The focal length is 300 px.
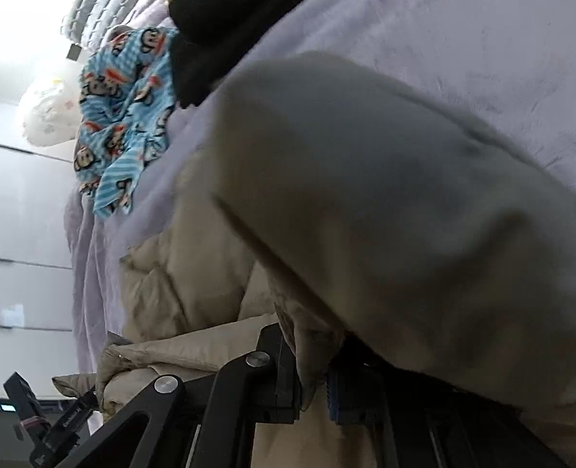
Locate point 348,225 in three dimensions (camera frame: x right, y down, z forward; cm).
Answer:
(1.3, -0.2, 6.3)

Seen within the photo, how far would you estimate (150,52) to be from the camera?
1.598ft

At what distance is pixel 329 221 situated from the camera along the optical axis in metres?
0.06

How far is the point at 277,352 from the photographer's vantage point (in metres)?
0.08

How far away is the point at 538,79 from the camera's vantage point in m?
0.10

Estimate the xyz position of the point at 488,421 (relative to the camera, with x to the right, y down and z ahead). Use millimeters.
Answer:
(46, 45, 48)

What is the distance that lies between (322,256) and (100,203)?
1.716 ft

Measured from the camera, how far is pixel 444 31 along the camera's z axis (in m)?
0.14

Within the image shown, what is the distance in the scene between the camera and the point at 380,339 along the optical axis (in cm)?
6.6

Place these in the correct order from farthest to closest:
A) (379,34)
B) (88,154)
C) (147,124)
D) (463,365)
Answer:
(88,154), (147,124), (379,34), (463,365)

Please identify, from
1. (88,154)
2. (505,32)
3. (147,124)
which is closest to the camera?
(505,32)

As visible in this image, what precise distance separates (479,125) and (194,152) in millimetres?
257

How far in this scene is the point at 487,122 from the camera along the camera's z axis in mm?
116

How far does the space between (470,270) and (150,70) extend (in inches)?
24.71

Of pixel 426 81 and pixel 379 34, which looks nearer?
pixel 426 81

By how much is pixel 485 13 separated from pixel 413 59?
0.209 feet

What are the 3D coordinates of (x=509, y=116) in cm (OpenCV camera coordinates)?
(11.1, -5.9, 11.0)

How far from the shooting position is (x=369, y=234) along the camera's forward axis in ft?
0.20

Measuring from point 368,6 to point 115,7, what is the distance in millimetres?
1431

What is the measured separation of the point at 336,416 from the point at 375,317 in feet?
0.10

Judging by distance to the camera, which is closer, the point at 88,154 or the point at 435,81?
the point at 435,81

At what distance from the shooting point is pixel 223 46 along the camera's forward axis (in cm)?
28.9
